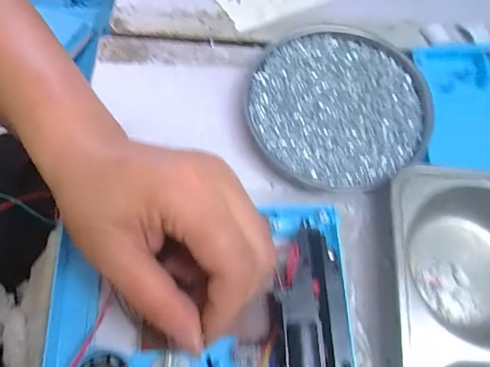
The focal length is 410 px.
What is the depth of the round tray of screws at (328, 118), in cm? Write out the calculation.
Edge pixels: (244, 108), (433, 108)
Real size ≈ 14.1 cm
Apparent size = 433 - 244 = 189 px
Distance = focal length * real size / apparent size = 410 * 14.1 / 189 = 30.6 cm
